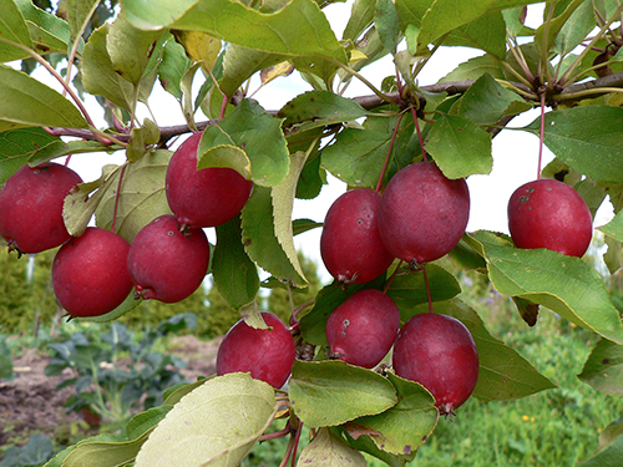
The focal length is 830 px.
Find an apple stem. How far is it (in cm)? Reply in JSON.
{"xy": [541, 136], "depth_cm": 33.8}
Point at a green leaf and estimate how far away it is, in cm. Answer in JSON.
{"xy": [285, 211], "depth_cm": 31.0}
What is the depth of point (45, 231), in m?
0.350
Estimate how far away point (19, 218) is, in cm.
34.6
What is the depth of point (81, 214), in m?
0.348
